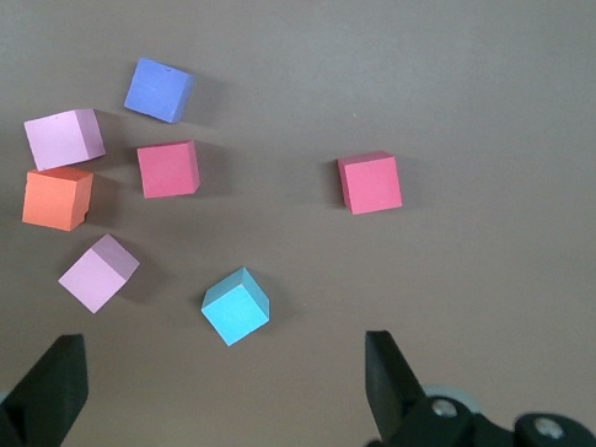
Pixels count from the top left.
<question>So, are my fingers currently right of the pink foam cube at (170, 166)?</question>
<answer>yes</answer>
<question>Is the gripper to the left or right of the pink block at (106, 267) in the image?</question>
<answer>right</answer>
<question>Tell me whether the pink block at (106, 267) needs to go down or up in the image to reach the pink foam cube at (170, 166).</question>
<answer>up</answer>
